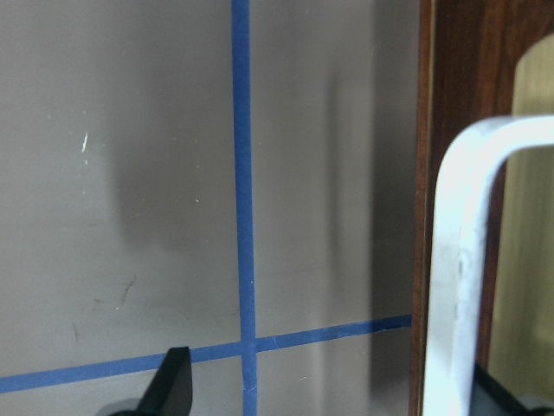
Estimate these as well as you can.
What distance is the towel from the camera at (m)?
towel not found

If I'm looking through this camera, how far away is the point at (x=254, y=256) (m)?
0.256 meters

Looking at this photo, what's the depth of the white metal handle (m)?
0.126 meters

